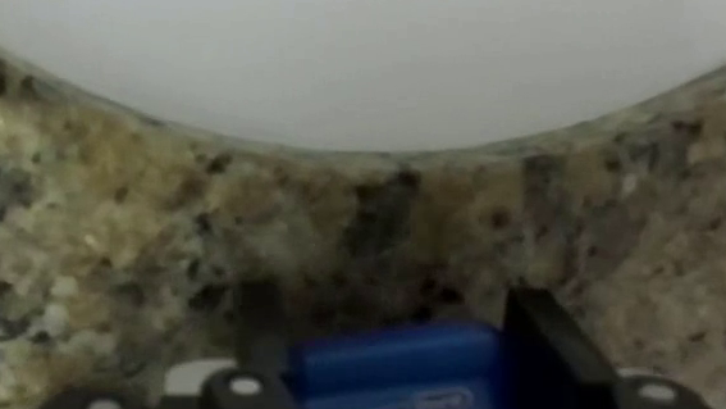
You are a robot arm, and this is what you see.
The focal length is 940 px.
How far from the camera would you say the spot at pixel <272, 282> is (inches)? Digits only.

6.3

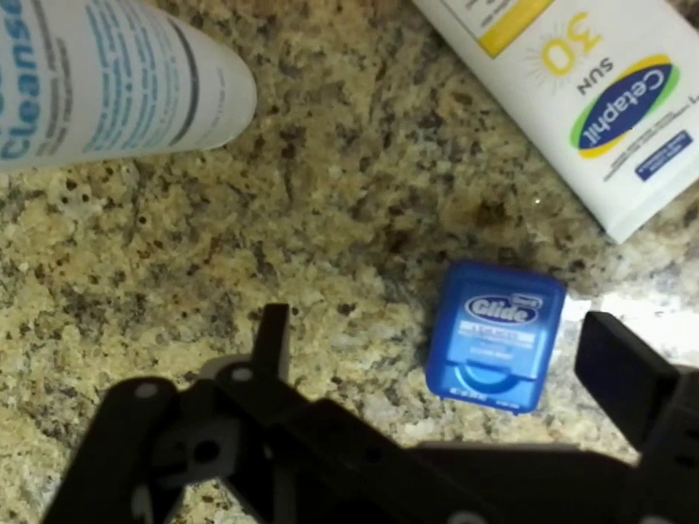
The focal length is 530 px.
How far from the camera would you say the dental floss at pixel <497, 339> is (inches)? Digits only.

7.2

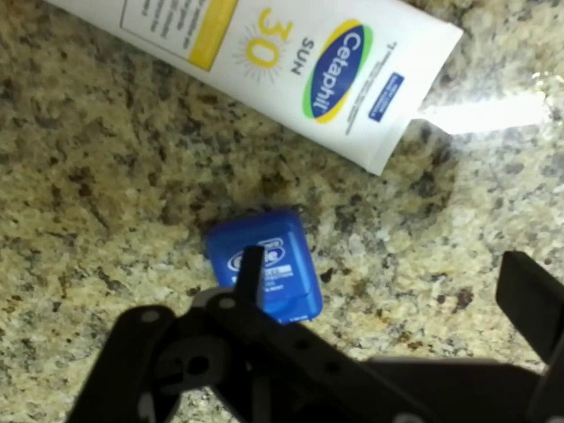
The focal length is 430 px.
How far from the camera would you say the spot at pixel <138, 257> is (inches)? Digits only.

7.7

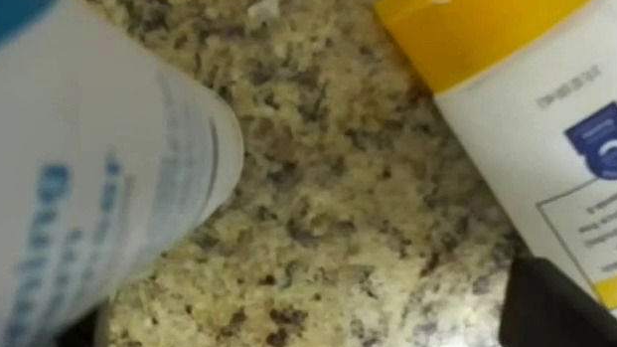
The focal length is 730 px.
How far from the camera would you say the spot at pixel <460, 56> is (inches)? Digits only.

6.6

